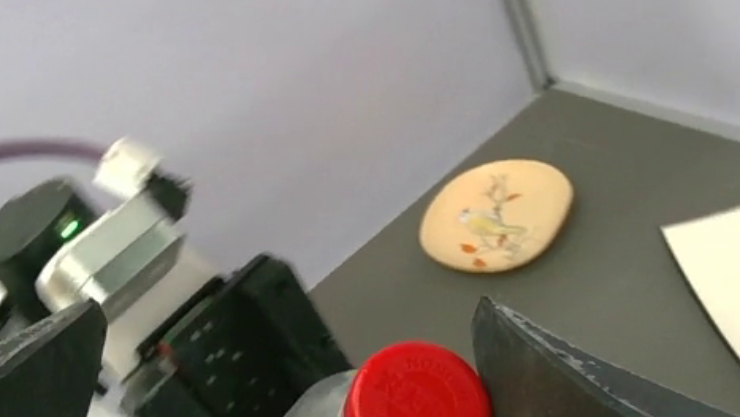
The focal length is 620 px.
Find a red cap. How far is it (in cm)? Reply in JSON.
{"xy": [419, 406], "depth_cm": 13.0}
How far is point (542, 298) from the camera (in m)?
0.725
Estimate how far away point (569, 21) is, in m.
0.902
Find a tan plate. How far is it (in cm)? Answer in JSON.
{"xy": [499, 214], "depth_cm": 83.9}
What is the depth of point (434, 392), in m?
0.132
